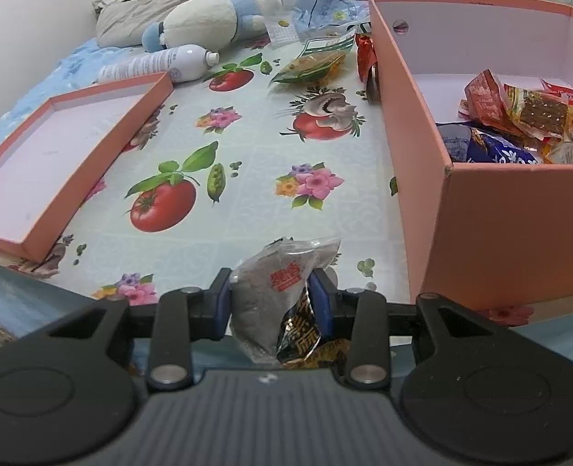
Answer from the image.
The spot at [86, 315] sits 7.7 cm from the camera.
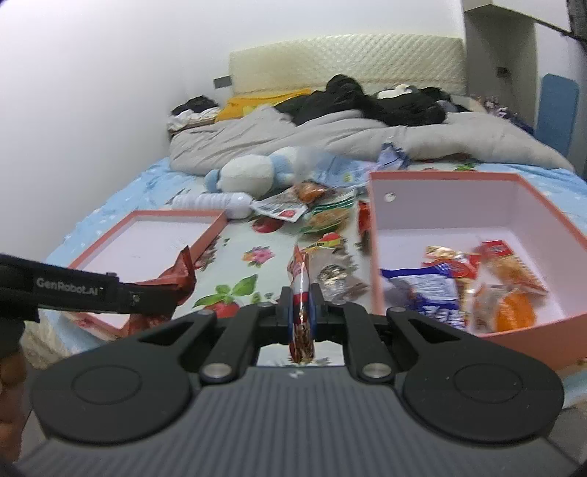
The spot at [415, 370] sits 5.3 cm from the camera.
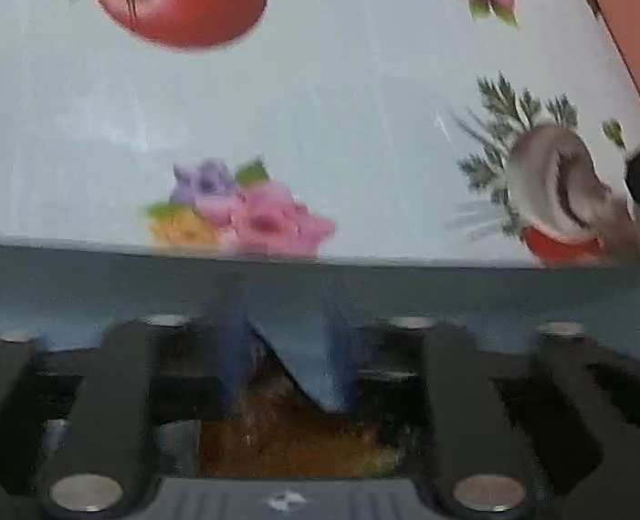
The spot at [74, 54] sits 21.2 cm from the camera.
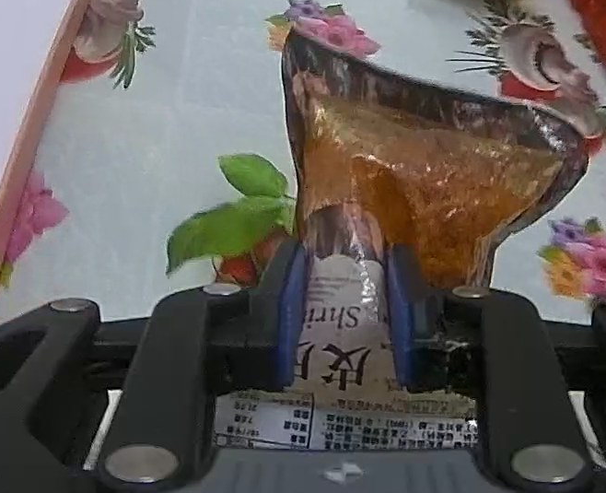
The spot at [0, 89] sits 27.1 cm from the camera.
